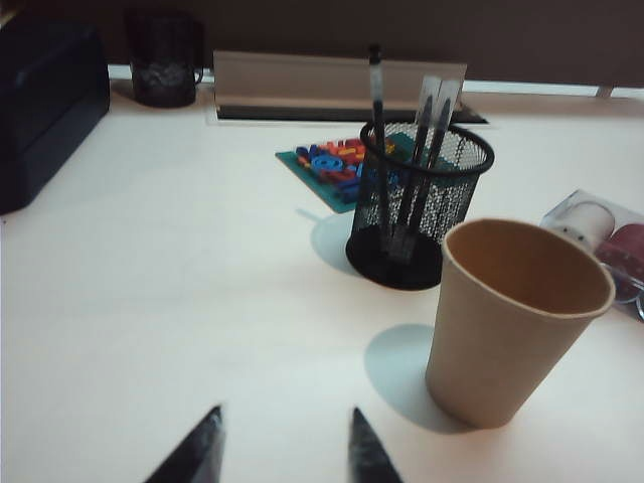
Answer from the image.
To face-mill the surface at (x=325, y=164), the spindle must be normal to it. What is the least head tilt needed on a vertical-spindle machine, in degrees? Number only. 1
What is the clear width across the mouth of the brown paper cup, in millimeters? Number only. 68
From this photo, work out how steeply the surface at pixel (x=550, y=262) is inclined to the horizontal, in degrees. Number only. 82
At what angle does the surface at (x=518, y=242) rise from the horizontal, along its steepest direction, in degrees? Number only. 79
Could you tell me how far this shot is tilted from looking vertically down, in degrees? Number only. 55
